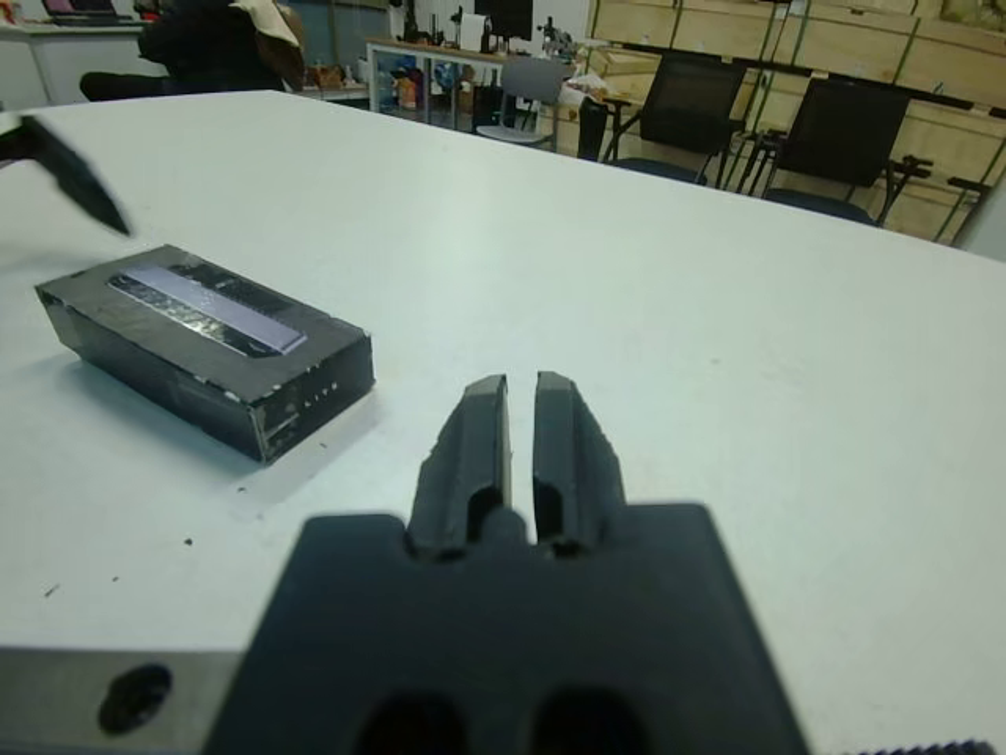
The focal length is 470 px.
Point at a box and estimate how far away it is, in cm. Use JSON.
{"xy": [206, 345], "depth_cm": 15.9}
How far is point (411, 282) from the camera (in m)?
0.275
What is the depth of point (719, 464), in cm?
17.8
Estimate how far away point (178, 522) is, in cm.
13.3
